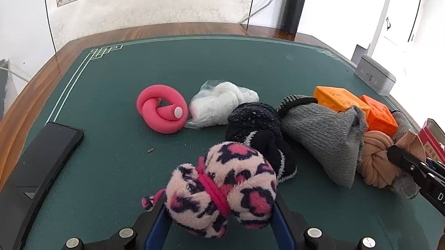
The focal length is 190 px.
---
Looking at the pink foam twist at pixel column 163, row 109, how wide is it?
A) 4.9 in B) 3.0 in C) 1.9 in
C
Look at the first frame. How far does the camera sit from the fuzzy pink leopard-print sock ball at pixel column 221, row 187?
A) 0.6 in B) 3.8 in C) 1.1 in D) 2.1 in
B
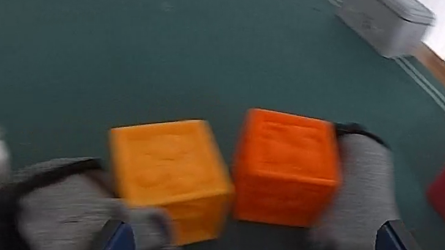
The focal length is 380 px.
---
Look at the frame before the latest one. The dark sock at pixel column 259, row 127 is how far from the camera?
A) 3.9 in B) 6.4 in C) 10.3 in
B
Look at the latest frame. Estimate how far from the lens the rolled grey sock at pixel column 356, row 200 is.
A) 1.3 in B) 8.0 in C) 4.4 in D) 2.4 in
B
